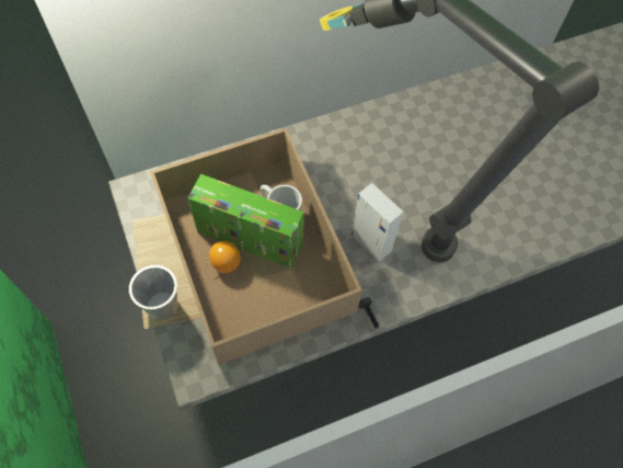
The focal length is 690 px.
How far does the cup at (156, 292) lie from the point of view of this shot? Depth: 141 centimeters.
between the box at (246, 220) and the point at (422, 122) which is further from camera The point at (422, 122) is deeper.
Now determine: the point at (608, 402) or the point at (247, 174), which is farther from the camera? The point at (608, 402), it's more distant.
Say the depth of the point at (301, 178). 146 centimeters, roughly.
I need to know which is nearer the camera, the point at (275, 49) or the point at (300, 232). It's the point at (300, 232).
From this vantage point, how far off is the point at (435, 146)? Estimated at 160 centimeters.
